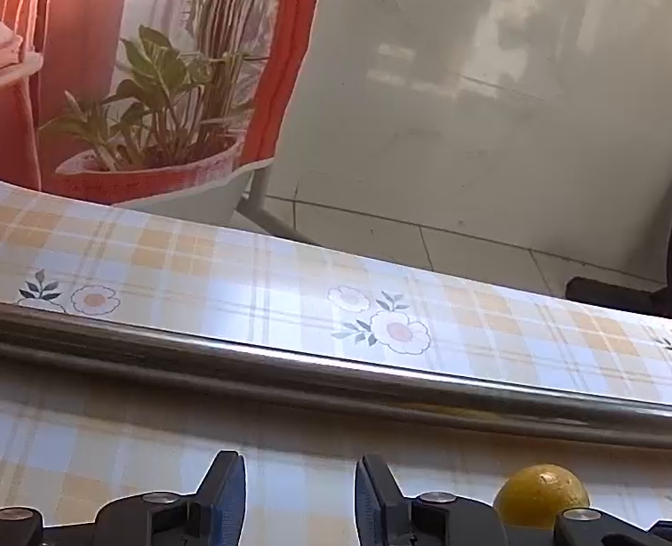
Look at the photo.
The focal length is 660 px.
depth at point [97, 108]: 85.0 centimetres
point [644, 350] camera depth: 47.0 centimetres
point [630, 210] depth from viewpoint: 156.3 centimetres
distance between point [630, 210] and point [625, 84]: 33.7 centimetres
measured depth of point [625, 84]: 138.1 centimetres
